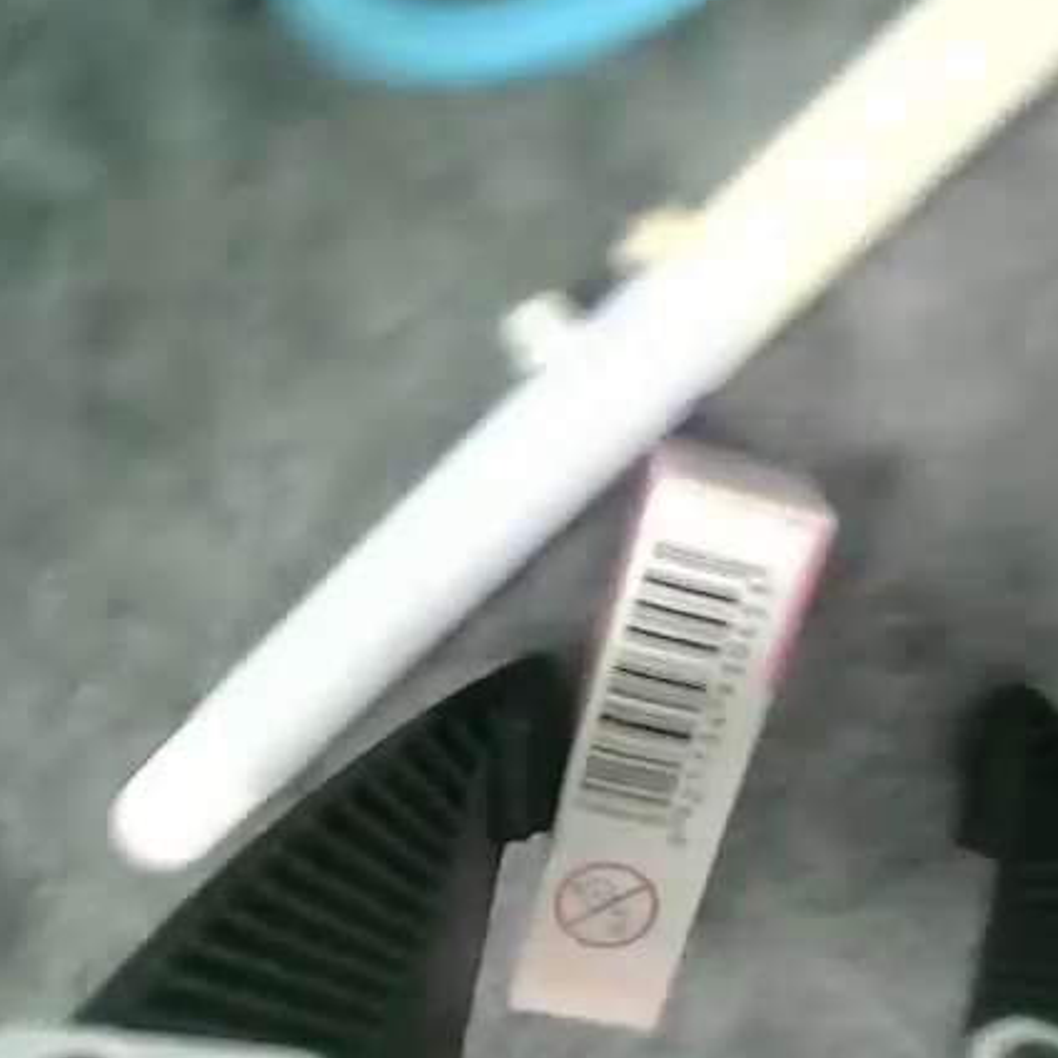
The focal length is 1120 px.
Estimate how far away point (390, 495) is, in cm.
11.1
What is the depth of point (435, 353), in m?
0.106
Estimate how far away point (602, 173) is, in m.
0.099
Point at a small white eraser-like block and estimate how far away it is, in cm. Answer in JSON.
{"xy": [734, 532], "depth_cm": 9.5}
